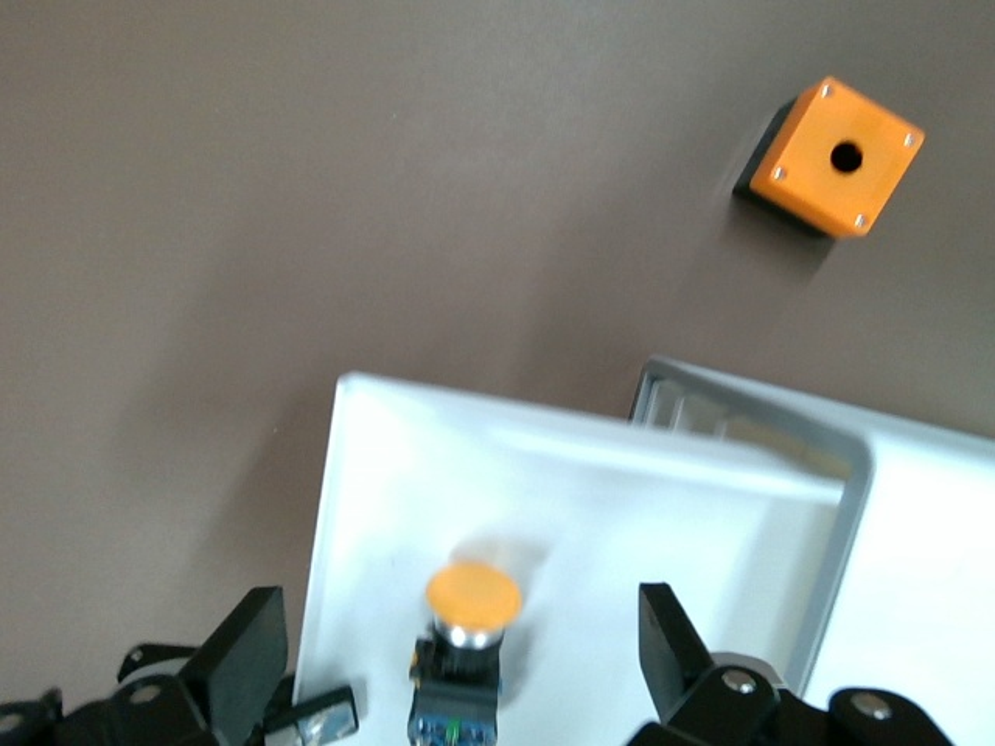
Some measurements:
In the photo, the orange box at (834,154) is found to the right of the gripper.
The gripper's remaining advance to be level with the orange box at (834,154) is 25.4 cm.
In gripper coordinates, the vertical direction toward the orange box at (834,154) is up.
